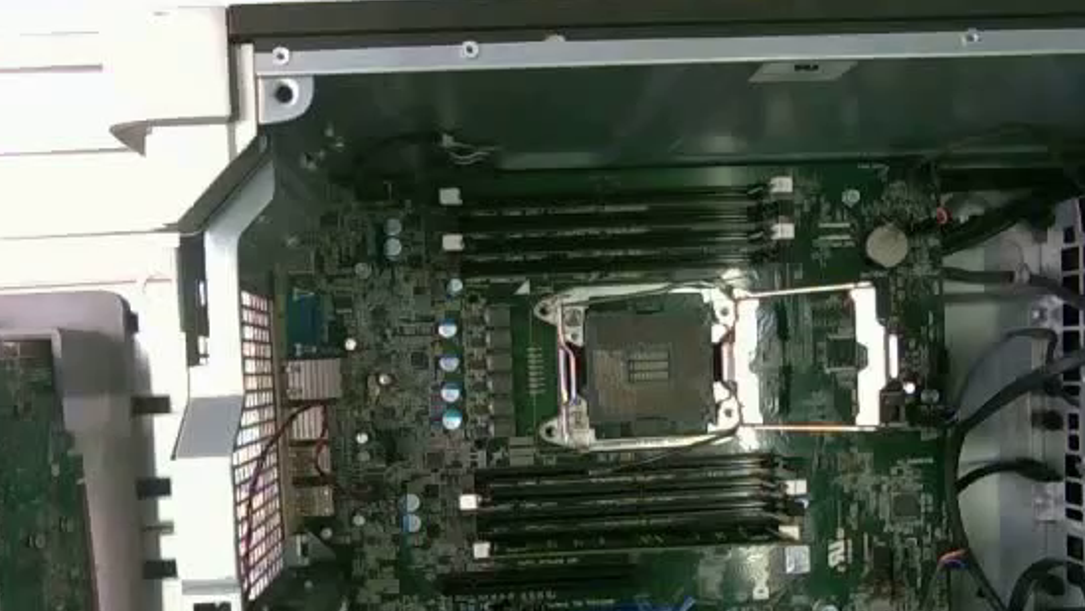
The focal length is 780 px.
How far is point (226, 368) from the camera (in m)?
0.221
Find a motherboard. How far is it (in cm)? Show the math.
Position in the image: (627, 404)
Edge pixels: (289, 458), (937, 458)
Size in the image = 937 - 289 = 648 px
True size ≈ 30.1 cm
Distance = focal length * true size / size in the image = 780 * 30.1 / 648 = 36.2 cm
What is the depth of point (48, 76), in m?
0.366
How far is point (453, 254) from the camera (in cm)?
34.5
